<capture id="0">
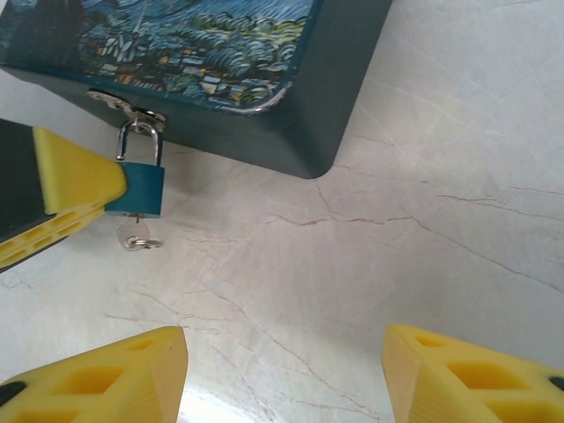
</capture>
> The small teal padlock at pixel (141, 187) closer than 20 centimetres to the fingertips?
yes
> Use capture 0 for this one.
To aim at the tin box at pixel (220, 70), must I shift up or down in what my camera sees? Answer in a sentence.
Head up to aim at the tin box at pixel (220, 70).
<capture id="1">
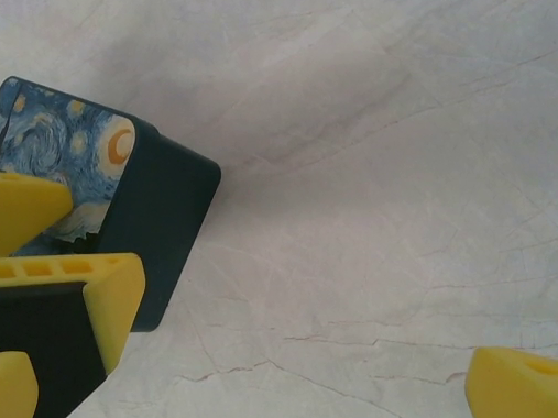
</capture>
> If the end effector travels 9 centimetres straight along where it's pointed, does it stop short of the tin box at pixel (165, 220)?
yes
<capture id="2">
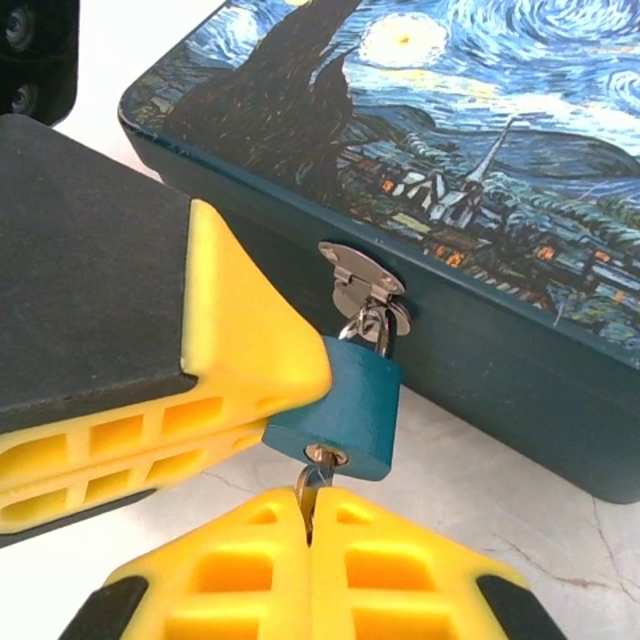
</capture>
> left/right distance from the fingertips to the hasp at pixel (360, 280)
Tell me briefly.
For the hasp at pixel (360, 280): 1.2 centimetres to the right.
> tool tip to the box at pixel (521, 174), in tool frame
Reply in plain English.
Should be 4.7 centimetres to the right, 5.1 centimetres up and 5.0 centimetres forward.
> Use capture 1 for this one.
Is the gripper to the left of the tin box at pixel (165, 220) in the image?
no
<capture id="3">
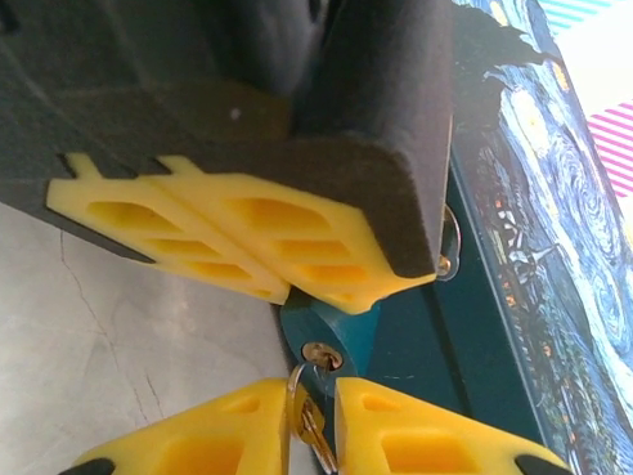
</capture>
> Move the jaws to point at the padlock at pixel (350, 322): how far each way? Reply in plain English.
0.7 centimetres to the right and 0.9 centimetres up in the end effector's frame.
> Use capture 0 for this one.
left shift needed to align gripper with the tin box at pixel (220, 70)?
yes
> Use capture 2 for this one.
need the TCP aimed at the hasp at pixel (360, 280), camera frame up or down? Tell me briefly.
Direction: up.
